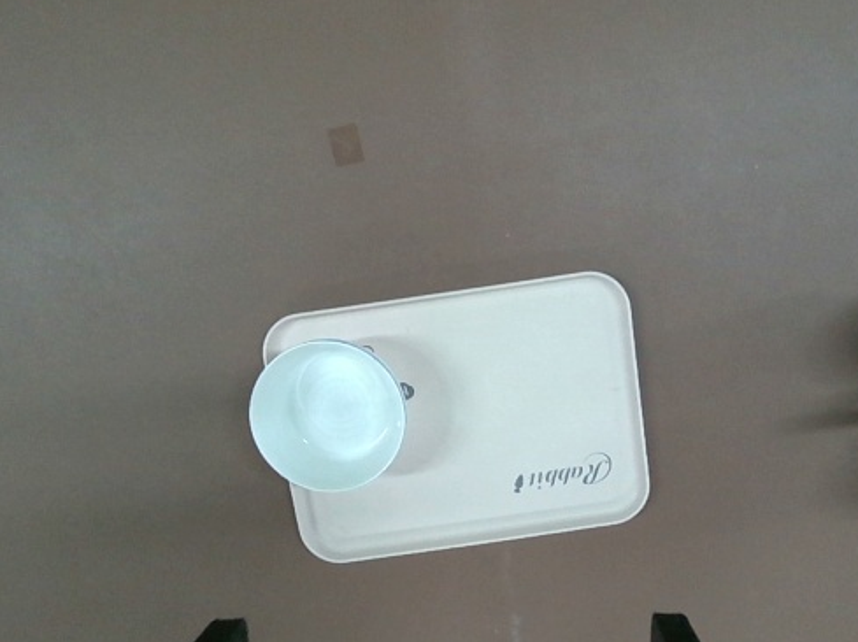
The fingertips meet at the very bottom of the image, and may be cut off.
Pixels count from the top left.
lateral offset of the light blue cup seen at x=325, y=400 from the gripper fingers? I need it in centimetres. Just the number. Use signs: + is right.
-13
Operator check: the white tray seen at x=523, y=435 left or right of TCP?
right
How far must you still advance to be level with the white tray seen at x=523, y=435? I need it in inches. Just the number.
17
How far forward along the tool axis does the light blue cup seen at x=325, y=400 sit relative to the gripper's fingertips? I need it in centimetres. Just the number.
40
